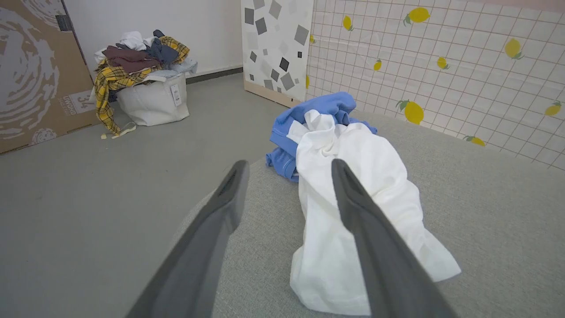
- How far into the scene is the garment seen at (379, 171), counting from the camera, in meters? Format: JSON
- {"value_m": 0.248}
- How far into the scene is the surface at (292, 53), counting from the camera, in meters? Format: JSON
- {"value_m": 1.221}
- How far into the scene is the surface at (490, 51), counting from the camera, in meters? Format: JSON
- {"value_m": 0.694}
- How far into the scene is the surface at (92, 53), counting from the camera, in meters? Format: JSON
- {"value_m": 1.238}
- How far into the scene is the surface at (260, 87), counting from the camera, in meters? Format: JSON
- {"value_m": 1.526}
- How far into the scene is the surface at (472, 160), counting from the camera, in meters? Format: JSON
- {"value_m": 0.368}
